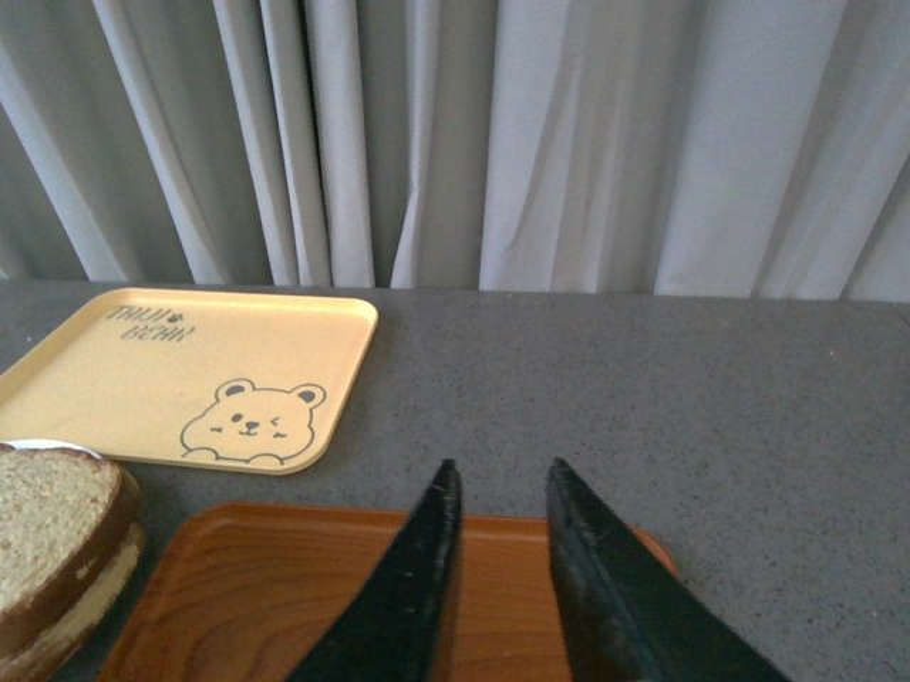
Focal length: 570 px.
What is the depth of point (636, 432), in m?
0.438
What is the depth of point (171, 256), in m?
0.643
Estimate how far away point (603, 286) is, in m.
0.600
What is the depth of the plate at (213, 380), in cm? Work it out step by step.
Real size ≈ 30.5 cm
Edge pixels: (9, 370), (350, 388)
Size in the image = √((350 − 9)² + (388 − 370)²) = 341 px
Depth = focal length × real size / size in the image = 570 × 30.5 / 341 = 51.0 cm
